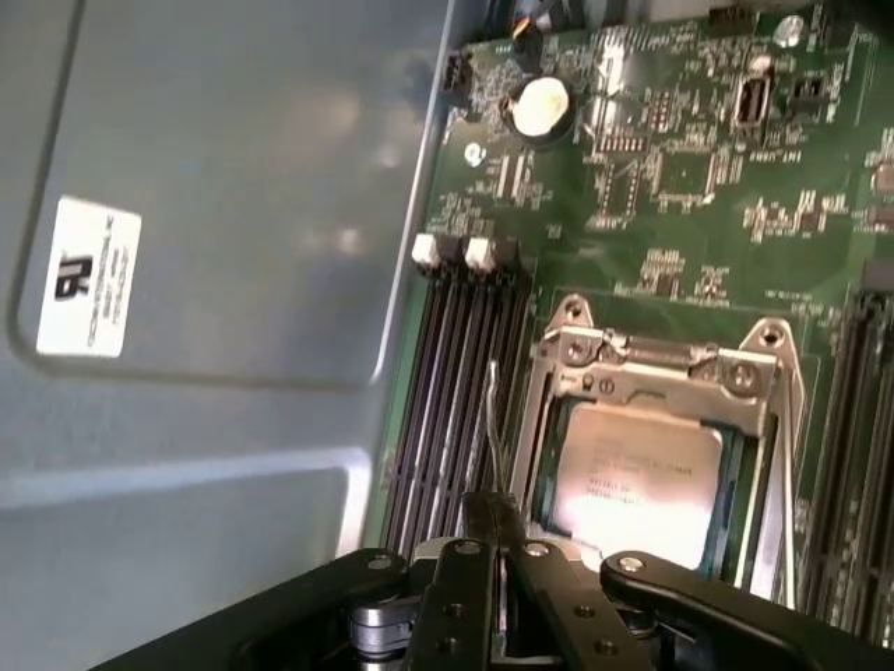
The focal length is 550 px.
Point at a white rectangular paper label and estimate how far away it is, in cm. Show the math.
Pixel: (94, 236)
Edge pixels: (78, 355), (101, 206)
Span in the image = √((101 - 78)² + (355 - 206)²) = 151 px
Actual span ≈ 3.0 cm
Distance = focal length × actual span / span in the image = 550 × 3.0 / 151 = 10.9 cm
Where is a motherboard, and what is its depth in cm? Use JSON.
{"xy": [668, 192], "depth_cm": 16.6}
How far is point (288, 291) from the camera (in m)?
0.157
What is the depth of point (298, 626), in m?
0.089
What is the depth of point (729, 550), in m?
0.145
